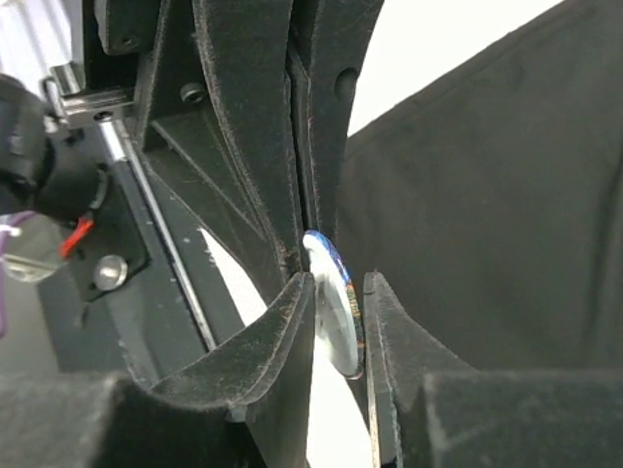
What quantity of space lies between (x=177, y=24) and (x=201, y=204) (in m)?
0.064

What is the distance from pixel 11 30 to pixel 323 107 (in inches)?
24.02

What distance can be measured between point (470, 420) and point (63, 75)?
0.159m

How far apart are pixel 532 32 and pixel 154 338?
375 mm

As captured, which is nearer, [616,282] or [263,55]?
[263,55]

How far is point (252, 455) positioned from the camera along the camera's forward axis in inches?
2.81

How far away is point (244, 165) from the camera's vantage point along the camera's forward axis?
13.0 cm

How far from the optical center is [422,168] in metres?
0.379

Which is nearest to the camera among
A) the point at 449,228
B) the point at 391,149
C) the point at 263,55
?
the point at 263,55

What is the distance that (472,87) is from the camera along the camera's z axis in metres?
0.379

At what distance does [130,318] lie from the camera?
446 millimetres

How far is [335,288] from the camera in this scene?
0.461ft

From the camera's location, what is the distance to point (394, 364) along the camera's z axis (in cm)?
8.3

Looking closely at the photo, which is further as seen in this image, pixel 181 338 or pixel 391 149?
pixel 181 338

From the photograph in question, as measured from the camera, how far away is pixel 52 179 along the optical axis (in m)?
0.430

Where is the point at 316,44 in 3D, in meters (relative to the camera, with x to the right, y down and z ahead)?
(0.001, -0.043, 0.120)

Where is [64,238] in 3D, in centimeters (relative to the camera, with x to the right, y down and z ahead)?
(-21.9, 0.3, 48.9)

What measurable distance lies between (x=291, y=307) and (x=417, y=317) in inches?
9.98

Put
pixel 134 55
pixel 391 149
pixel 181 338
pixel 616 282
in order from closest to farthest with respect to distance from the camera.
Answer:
pixel 134 55
pixel 616 282
pixel 391 149
pixel 181 338

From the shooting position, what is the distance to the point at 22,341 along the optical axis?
0.485 metres

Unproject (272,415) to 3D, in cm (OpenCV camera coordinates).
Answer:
(-0.6, 2.9, 8.6)

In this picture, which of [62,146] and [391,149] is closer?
[391,149]

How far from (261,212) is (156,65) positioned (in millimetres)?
45
